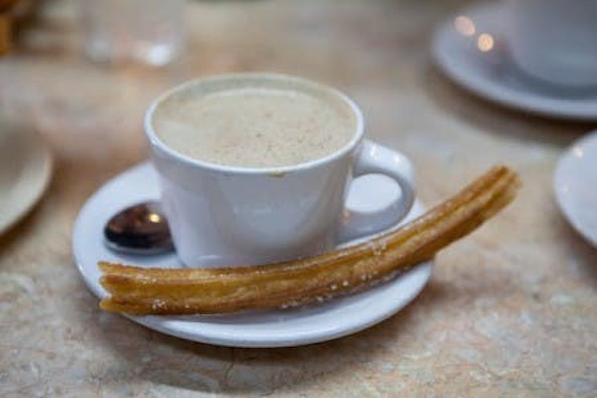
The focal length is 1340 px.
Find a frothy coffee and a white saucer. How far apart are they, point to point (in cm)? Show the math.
Frothy coffee: at (253, 126), depth ≈ 56.9 cm
White saucer: at (237, 324), depth ≈ 52.6 cm
Offset across the image ≈ 8.0 cm
Depth offset = 56.9 − 52.6 = 4.3 cm
Distance = √(offset across the image² + depth offset²) = √(8.0² + 4.3²) = 9.1 cm
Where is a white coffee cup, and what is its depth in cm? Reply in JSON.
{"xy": [271, 193], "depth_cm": 52.9}
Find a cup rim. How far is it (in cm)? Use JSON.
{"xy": [252, 170], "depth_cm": 52.2}
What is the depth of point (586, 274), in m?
0.59
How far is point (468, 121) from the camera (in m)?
0.73
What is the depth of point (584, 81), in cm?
72.5
